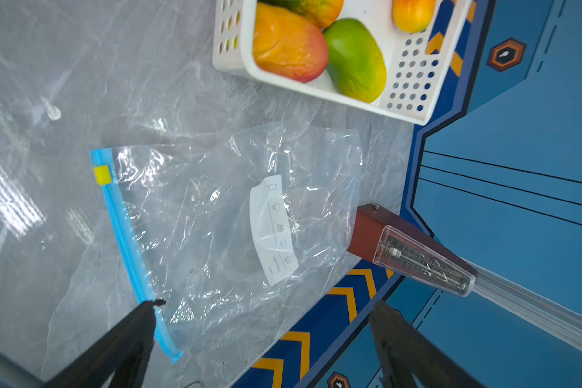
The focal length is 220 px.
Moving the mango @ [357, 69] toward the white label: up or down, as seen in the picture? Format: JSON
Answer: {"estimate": "down"}
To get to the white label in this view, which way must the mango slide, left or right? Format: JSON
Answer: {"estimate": "left"}
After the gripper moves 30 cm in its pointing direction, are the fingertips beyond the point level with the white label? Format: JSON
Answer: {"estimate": true}
